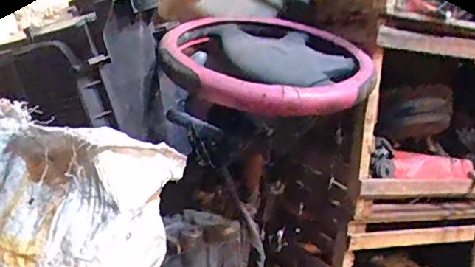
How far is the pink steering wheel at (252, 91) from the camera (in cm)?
86.3
